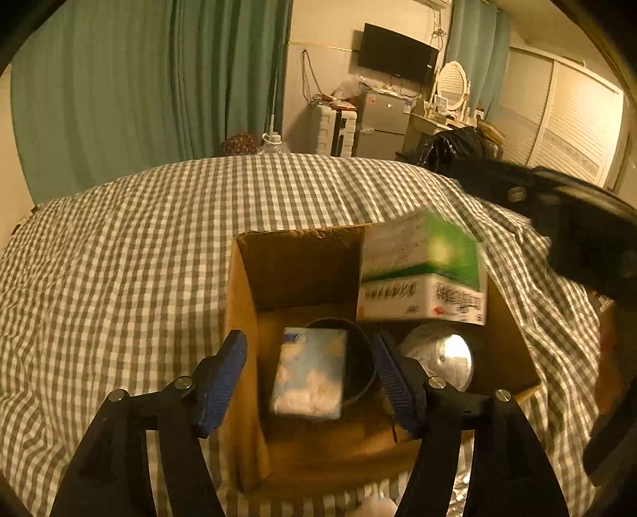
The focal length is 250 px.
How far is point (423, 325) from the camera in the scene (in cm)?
16.3

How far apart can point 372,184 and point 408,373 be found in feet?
1.345

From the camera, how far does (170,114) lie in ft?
4.657

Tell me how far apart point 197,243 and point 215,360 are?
0.897ft

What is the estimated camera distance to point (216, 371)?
8.1 cm

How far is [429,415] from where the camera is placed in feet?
0.201

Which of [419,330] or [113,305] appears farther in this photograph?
[113,305]

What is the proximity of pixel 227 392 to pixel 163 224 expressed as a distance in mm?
345

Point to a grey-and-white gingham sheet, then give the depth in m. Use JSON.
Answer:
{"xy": [120, 259], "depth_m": 0.281}

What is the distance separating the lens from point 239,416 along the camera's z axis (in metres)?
0.125

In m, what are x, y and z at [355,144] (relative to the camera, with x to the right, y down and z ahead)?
(0.345, -0.969, 1.650)

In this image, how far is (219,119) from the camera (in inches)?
66.64

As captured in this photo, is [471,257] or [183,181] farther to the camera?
[183,181]

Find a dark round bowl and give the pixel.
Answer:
(360,358)

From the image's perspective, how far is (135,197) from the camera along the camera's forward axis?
1.189ft

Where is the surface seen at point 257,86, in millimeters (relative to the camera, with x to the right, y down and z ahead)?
(-433, -1548, 1569)

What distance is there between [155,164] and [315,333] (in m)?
1.729

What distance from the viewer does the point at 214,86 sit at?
1.469 meters

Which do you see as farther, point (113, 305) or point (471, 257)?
point (113, 305)
